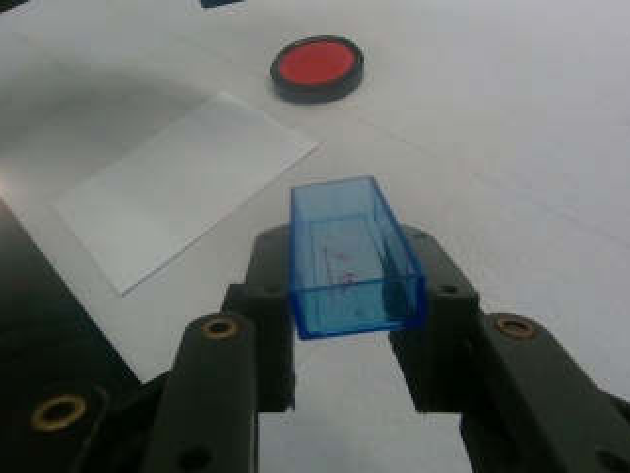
Q: the spot at column 457, row 383 further from lens than the spot at column 571, row 73
(yes/no)
A: No
Q: How much distance separates the camera from the spot at column 280, row 304? (in inches) Roughly is fine. Leave out the unit.
A: 3
Q: Which would the camera see as farther away: the spot at column 351, row 91 or the spot at column 441, row 144?
A: spot at column 351, row 91
Q: Distance of the spot at column 266, row 202 from the lens? (in inches) Roughly is fine. Leave out the unit.
A: 10
Q: I'd like the distance from the camera to the spot at column 619, row 127. (in inches) Roughly is fine. Leave out the unit.
A: 10
